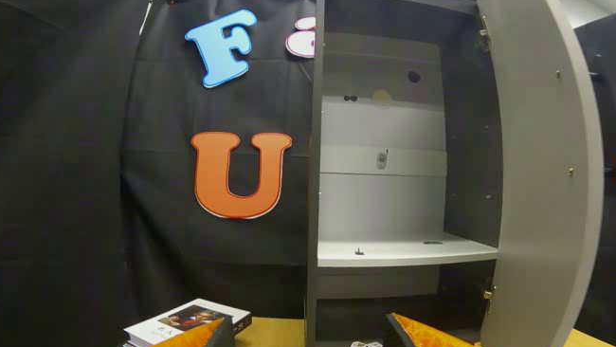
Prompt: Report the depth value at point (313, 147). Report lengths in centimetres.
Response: 45.5

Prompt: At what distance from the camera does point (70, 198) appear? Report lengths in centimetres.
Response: 63.3

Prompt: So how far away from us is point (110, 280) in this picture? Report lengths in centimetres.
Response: 70.3

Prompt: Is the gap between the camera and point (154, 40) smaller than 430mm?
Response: no

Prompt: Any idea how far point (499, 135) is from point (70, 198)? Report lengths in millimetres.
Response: 1016

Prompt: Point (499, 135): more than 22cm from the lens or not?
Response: yes

